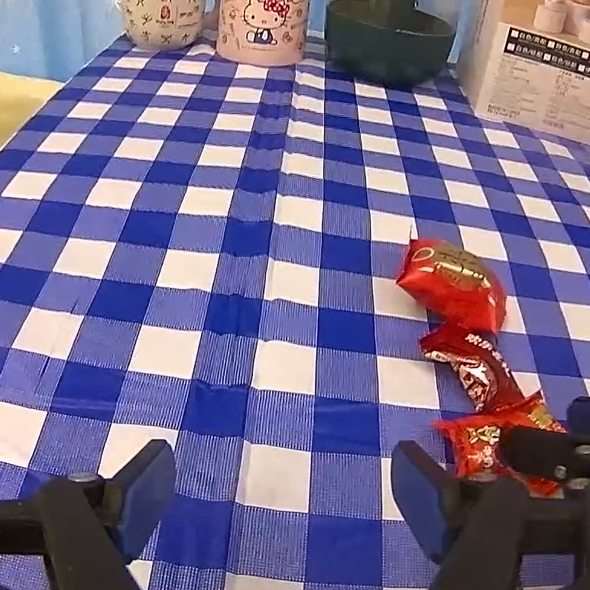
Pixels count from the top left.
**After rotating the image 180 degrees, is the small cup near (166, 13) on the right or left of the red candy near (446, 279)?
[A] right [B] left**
[A]

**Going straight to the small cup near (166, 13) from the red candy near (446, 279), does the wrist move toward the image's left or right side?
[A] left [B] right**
[A]

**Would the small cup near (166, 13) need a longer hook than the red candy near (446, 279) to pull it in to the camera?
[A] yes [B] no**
[A]

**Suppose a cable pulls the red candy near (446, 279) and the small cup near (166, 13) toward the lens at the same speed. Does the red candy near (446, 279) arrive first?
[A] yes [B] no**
[A]

